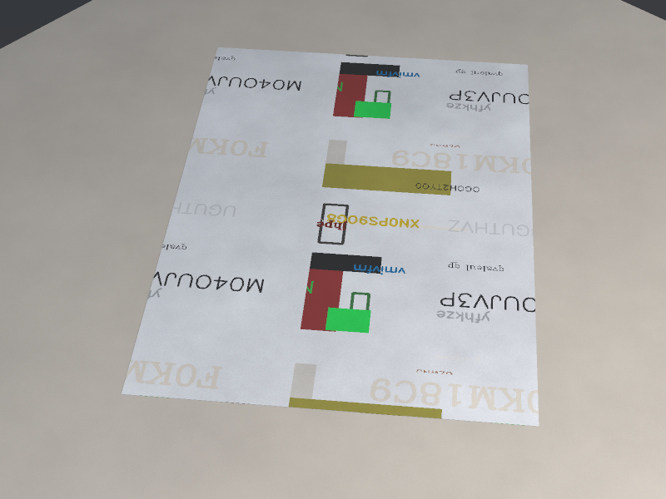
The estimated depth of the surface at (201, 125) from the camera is 29.4 in.
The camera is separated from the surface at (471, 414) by 23.2 in.
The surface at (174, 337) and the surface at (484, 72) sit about 11.6 in from each other.
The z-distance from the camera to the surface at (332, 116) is 29.6 in.
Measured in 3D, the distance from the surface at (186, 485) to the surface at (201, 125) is 10.5 in.
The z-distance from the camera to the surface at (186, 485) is 22.1 in.
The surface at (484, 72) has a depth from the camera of 30.9 in.
